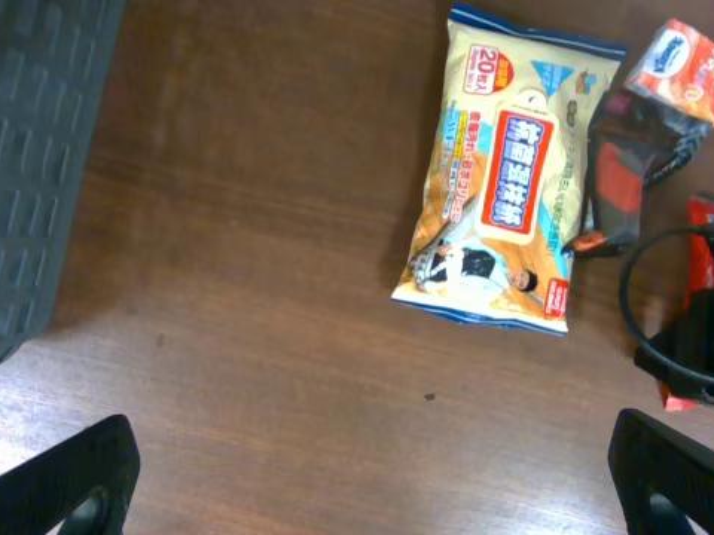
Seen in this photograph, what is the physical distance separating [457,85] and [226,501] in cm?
36.5

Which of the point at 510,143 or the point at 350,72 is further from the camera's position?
the point at 350,72

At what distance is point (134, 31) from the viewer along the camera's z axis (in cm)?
38.4

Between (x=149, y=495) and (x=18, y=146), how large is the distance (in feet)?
0.889

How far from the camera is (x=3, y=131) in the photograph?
0.272 metres

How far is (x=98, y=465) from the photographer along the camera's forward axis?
8.5 centimetres

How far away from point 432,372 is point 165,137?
0.916 ft

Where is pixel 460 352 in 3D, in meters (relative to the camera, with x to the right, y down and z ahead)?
(0.083, 0.068, 0.381)

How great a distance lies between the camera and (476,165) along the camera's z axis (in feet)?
1.123

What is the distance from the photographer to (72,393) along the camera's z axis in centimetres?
38.5

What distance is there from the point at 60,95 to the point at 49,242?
104 millimetres

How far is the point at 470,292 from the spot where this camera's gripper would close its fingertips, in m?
0.266

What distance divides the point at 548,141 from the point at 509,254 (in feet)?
0.290

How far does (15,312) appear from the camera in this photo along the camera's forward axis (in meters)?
0.333

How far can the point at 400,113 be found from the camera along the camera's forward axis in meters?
0.381

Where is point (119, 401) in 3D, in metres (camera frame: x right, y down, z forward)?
(-0.185, 0.106, 0.385)

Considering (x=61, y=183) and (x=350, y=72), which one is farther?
(x=350, y=72)

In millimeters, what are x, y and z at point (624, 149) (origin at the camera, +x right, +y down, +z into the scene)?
(199, -88, 348)

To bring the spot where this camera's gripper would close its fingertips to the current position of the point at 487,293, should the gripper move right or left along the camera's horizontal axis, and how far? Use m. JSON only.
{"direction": "right", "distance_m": 0.092}

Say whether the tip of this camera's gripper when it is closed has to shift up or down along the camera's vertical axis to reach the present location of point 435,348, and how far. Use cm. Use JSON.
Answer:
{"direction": "down", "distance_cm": 3.0}

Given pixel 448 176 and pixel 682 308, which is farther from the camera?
pixel 682 308

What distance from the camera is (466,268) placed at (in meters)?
0.344

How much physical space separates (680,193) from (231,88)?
369 mm

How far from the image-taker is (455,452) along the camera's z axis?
1.250 feet

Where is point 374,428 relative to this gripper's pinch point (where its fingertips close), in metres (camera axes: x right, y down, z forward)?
(0.011, 0.094, 0.287)
